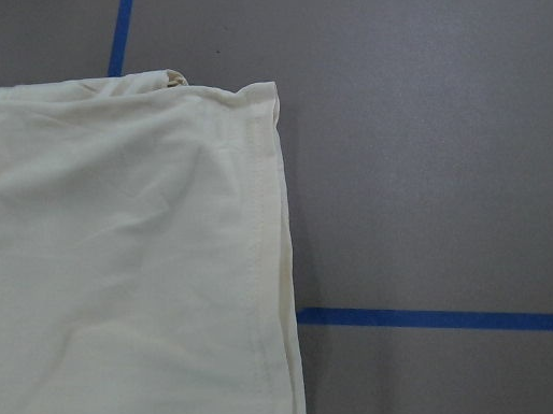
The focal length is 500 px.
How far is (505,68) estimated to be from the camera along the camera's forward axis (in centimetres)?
34.5

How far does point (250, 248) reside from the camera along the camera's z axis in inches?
12.37

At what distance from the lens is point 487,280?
11.93 inches

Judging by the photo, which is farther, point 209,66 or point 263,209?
point 209,66

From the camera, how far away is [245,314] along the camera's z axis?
0.969 feet

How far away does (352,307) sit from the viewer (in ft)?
1.00

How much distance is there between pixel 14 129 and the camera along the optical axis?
0.34 m

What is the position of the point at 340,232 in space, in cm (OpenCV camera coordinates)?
(4.1, 1.6, 31.8)

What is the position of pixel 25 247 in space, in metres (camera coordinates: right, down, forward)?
(-0.157, 0.025, 0.317)

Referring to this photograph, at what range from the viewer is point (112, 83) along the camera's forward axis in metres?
0.36

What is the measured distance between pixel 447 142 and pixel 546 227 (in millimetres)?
82

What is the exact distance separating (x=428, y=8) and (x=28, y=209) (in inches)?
12.35

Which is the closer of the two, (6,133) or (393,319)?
(393,319)

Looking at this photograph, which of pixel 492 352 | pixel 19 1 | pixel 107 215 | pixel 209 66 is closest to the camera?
pixel 492 352

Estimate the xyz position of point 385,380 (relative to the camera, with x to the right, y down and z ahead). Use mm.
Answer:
(63, 100, 290)

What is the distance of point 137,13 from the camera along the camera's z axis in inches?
14.83

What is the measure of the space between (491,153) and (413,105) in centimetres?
6.1

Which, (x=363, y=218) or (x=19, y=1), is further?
(x=19, y=1)

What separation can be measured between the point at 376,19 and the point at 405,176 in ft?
0.41

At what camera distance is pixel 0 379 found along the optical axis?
29.6cm

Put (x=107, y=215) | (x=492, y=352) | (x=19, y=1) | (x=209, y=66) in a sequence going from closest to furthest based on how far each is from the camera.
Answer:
(x=492, y=352) → (x=107, y=215) → (x=209, y=66) → (x=19, y=1)

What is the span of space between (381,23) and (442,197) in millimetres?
140

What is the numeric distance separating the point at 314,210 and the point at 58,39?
0.23 meters
